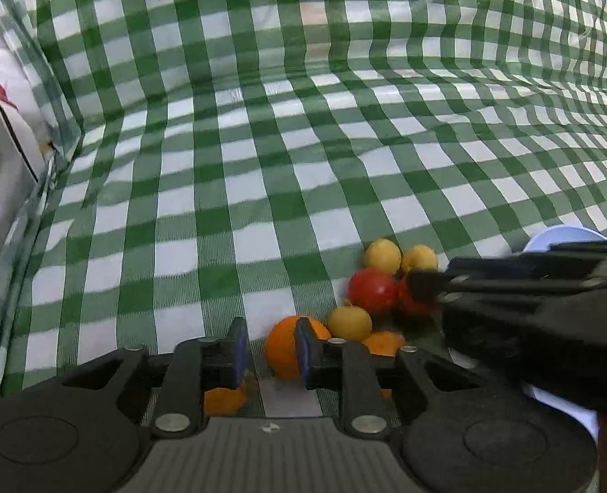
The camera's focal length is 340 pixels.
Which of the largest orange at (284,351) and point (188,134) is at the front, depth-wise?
The largest orange at (284,351).

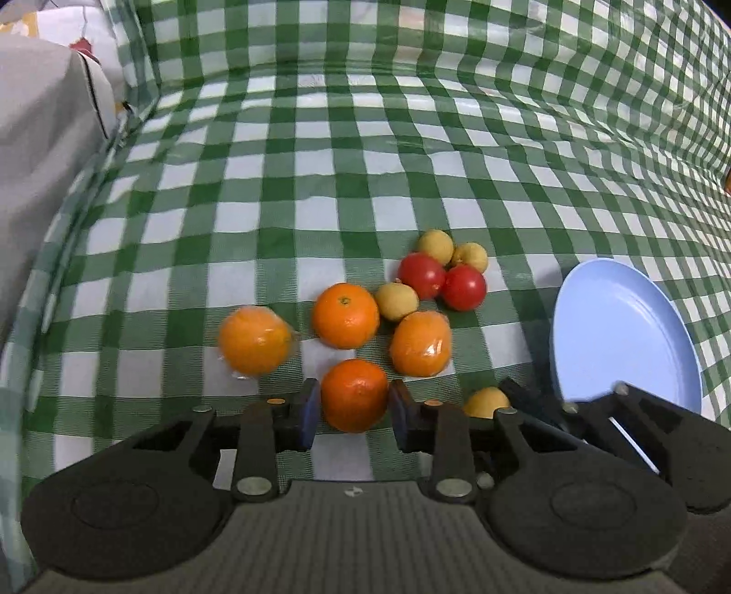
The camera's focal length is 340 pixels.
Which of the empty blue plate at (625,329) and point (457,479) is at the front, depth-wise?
Point (457,479).

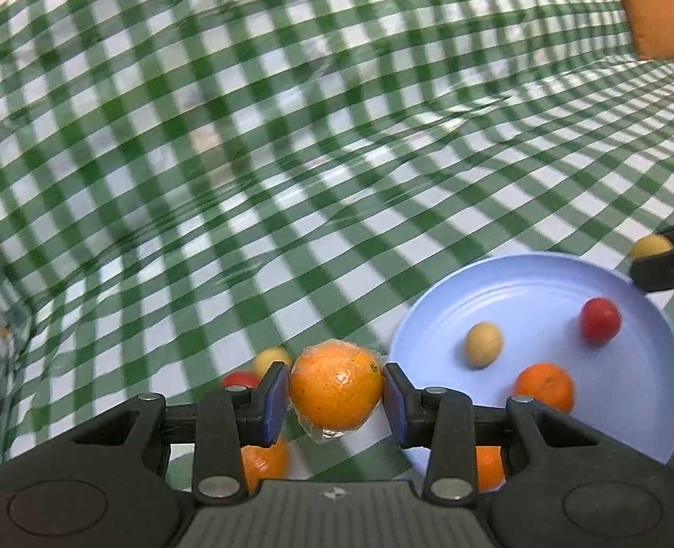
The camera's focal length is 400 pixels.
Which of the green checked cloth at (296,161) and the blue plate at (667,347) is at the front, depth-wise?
The blue plate.

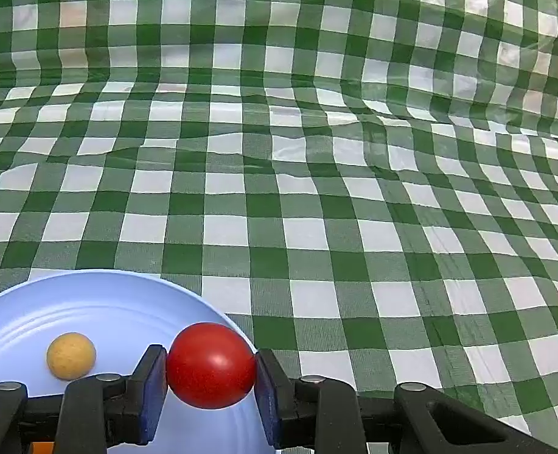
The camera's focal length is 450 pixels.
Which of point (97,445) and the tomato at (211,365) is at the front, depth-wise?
Point (97,445).

